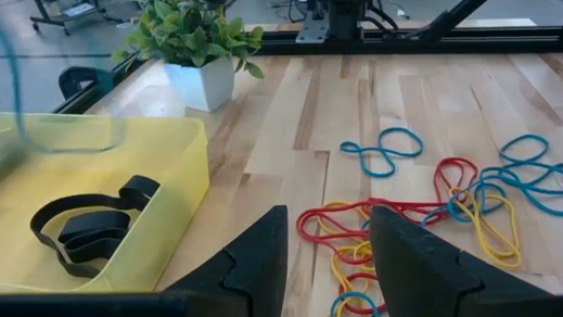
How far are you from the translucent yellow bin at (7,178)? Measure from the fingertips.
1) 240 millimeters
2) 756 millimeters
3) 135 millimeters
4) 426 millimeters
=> 4)
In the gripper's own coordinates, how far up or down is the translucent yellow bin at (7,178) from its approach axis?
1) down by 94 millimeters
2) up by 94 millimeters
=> 1)
